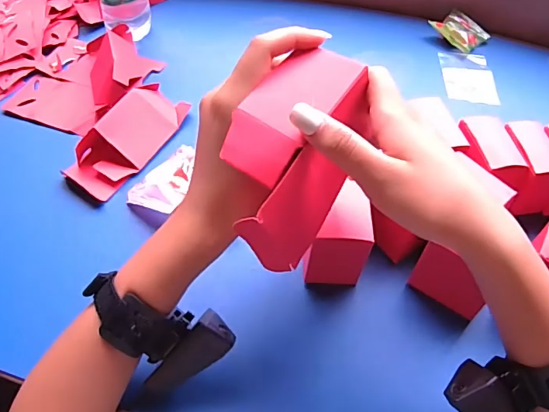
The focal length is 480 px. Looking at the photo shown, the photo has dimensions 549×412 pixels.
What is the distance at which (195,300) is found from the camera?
390 millimetres

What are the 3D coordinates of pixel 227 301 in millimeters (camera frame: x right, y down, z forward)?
(-39, 79, 390)

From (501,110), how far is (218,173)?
414mm

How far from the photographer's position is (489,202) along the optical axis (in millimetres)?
233

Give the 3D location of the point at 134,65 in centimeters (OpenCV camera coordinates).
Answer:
(-16.4, -16.4, 52.8)

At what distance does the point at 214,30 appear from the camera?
625 millimetres

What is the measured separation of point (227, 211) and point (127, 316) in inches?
3.55

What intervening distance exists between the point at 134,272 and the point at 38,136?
30.2 centimetres

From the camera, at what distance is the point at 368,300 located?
1.301ft

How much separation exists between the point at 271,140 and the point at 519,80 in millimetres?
484

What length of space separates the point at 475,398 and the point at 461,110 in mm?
376

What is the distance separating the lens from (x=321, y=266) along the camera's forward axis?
1.244ft

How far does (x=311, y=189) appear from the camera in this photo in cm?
27.0

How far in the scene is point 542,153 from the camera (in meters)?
0.40

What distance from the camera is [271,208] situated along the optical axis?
24.2cm

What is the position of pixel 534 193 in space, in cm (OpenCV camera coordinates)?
(23.5, -1.2, 39.0)

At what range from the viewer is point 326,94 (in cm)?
26.0

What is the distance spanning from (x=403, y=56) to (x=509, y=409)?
0.46 metres
